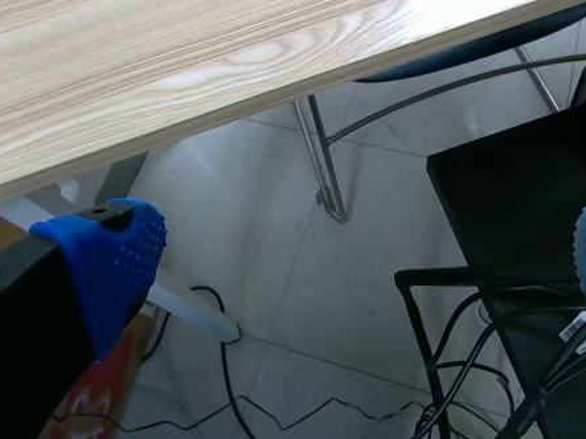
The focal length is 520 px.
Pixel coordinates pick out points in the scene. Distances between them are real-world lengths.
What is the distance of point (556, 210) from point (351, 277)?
0.554 m

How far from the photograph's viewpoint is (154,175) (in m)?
1.182

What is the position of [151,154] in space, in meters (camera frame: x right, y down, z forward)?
(-0.321, -0.150, 1.204)

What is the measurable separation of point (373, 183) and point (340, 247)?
0.154 meters

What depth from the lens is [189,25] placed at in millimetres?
339

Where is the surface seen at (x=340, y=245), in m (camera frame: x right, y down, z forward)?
(0.096, 0.051, 1.032)

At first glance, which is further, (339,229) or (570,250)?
(339,229)

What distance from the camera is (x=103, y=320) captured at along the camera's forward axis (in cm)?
10.0

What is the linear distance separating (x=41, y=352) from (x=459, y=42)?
0.293m

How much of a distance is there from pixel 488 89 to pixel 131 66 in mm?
941

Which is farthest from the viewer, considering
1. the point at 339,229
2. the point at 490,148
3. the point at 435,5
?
the point at 339,229

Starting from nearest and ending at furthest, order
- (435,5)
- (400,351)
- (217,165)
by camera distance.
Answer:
(435,5), (400,351), (217,165)

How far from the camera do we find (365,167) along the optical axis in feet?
3.550

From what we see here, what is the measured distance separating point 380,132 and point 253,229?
0.339 meters

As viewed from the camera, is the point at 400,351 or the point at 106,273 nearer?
the point at 106,273

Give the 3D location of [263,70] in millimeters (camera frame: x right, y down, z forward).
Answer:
(-17, -90, 313)

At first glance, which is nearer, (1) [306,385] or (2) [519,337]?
(2) [519,337]

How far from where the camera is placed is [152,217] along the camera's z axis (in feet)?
0.360

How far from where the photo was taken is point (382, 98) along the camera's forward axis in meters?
1.142

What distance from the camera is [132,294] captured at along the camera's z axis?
107mm

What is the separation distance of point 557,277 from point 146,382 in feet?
2.674

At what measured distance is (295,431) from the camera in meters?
0.926

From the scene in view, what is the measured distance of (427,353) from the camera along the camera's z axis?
71.4 cm
